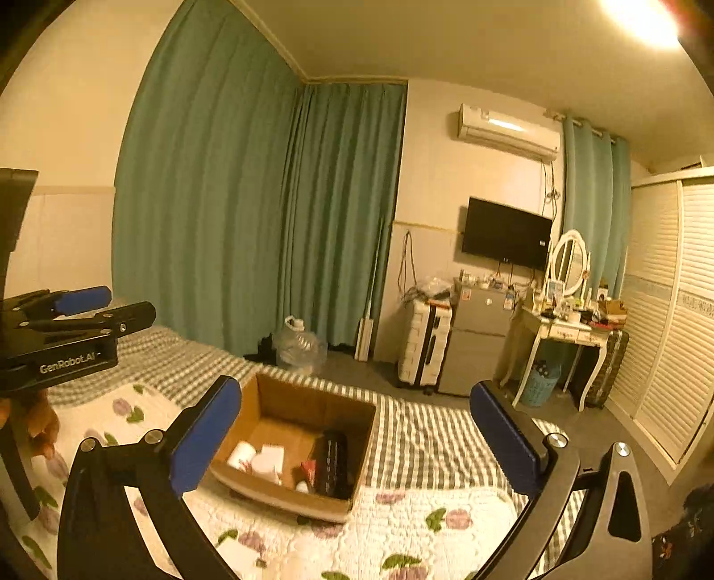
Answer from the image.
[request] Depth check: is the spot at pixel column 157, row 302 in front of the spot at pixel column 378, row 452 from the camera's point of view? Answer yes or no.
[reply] No.
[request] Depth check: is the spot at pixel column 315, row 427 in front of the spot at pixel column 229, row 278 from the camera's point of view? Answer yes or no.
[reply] Yes.
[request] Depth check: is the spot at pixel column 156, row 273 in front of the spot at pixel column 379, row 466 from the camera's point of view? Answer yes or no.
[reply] No.
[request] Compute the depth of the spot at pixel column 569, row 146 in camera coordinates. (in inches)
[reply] About 60.6 inches.
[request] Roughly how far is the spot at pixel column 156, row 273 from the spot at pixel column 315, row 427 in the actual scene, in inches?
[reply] About 43.7 inches.
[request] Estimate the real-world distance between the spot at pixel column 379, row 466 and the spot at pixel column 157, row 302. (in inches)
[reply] About 48.8 inches.
